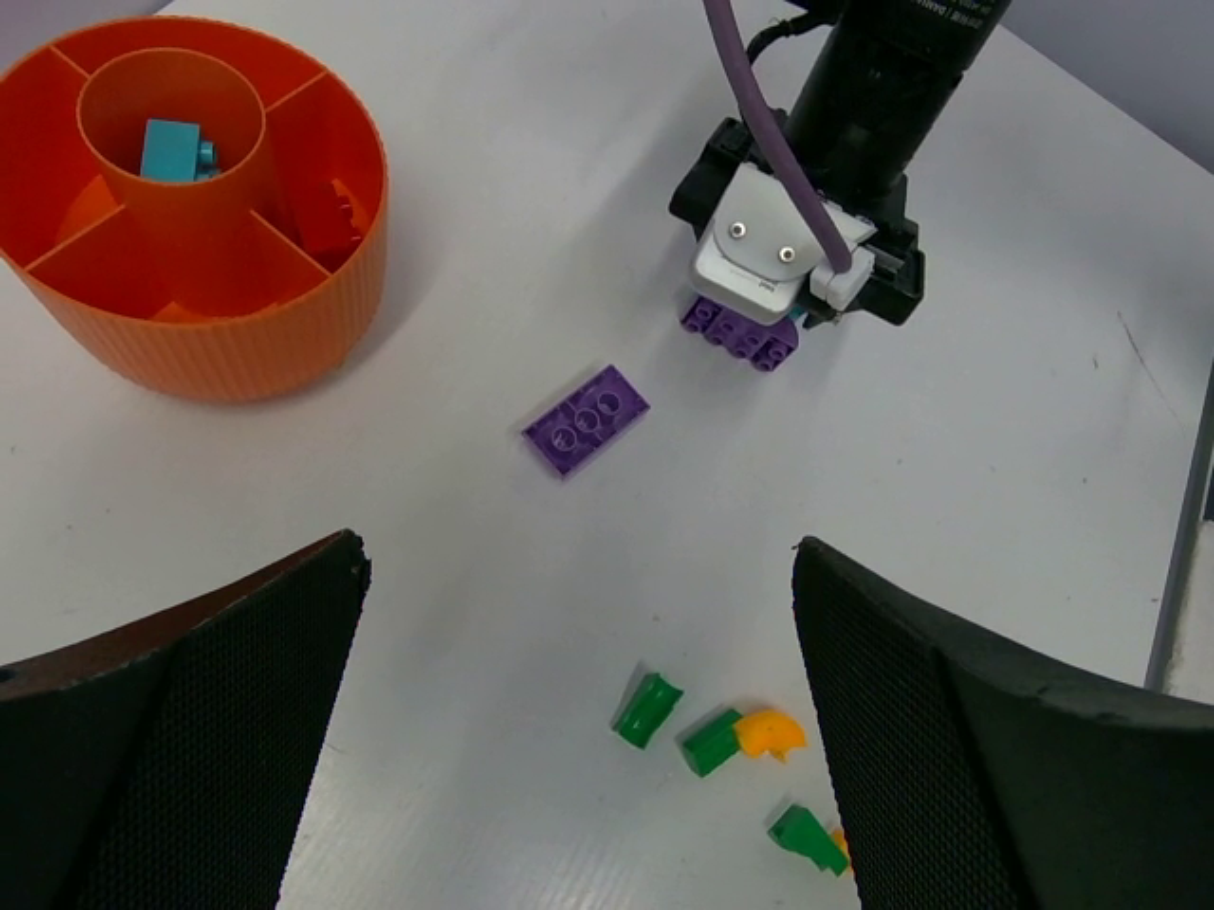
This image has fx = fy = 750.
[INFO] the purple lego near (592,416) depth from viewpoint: 15 inches
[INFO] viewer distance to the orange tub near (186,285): 13 inches
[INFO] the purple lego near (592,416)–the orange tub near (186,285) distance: 8 inches
